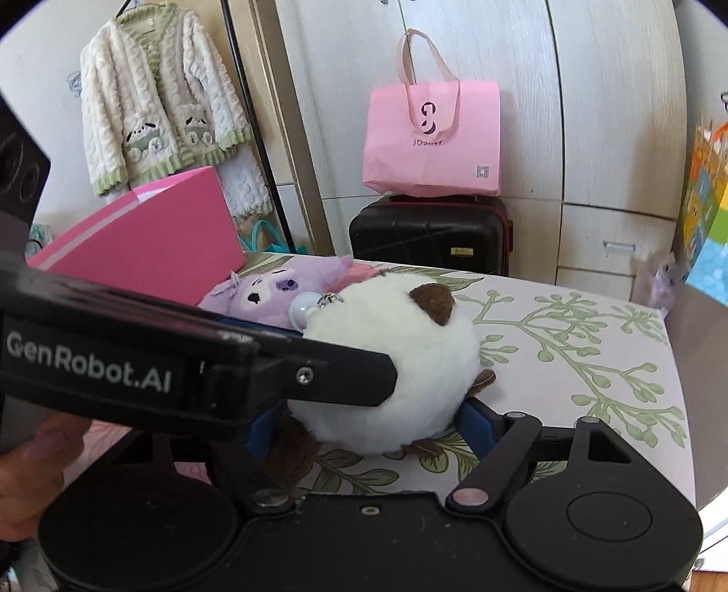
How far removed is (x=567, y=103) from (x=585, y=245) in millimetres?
378

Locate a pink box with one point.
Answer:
(150,242)

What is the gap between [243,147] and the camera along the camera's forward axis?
102.9cm

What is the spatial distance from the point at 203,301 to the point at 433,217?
1.745ft

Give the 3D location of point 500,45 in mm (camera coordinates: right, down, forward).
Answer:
(298, -629, 529)

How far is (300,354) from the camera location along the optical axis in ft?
0.276

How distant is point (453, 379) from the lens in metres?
0.115

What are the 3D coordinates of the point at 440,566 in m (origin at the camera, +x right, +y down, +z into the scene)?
(0.010, 0.036, 0.040)

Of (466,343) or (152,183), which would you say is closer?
(466,343)

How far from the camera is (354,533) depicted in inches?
1.90

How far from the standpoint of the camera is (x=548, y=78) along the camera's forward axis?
0.535 metres

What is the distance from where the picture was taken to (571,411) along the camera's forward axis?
14.0cm

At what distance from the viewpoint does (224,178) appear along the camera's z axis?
3.576 ft

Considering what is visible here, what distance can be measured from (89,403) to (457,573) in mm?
66

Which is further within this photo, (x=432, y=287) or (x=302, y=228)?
(x=302, y=228)

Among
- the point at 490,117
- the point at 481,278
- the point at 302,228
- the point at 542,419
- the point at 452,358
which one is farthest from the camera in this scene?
the point at 302,228

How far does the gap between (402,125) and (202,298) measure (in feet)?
2.004

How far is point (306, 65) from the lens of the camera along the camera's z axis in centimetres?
72.6
